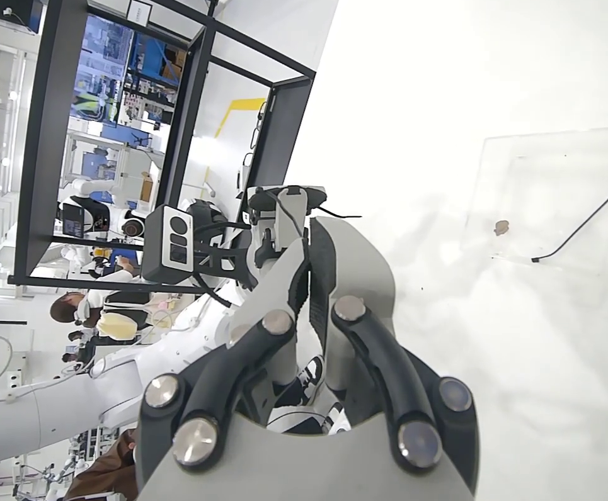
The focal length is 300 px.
Which sits closer to the camera, pixel (x=442, y=12) or the small brown scrap @ (x=499, y=226), in this frame? the small brown scrap @ (x=499, y=226)
What depth does the camera see pixel (x=22, y=116) at? Round it. about 407 cm
Is it more than 620 cm from the camera to pixel (x=5, y=102)? no
Which is farther away in this picture, pixel (x=268, y=136) or pixel (x=252, y=398)? pixel (x=268, y=136)
Which one is deeper in the image, pixel (x=511, y=437) or pixel (x=157, y=141)? pixel (x=157, y=141)
So how far is pixel (x=268, y=136) from the small brown scrap @ (x=499, y=226)? Round it. about 109 cm
Measure pixel (x=157, y=141) to pixel (x=252, y=398), straight line. Round it. about 438 cm
